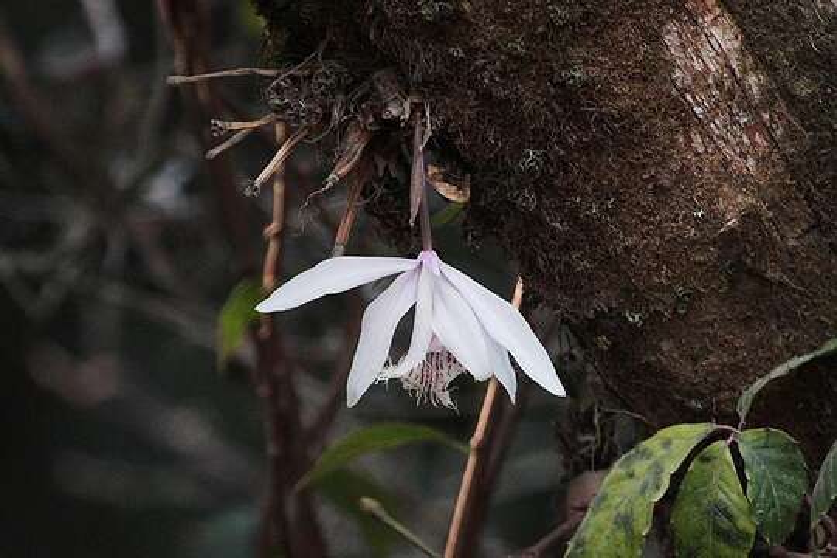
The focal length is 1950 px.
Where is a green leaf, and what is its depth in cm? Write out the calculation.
Pixel: (374, 444)
Opposite edges: (299, 481), (465, 445)
Span in pixels = sqrt((465 - 299)^2 + (481 - 445)^2) = 170 px
True span: about 5.9 cm
Distance = focal length * true span / span in pixels = 1950 * 5.9 / 170 = 67.7 cm
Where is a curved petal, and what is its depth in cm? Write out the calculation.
Pixel: (334, 279)
Opposite edges: (256, 307), (416, 261)
Span in pixels = sqrt((416 - 256)^2 + (307 - 261)^2) = 166 px
True span: about 4.3 cm
Distance = focal length * true span / span in pixels = 1950 * 4.3 / 166 = 50.5 cm
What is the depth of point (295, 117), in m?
0.540
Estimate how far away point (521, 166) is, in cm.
51.6
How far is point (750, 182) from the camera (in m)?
0.515
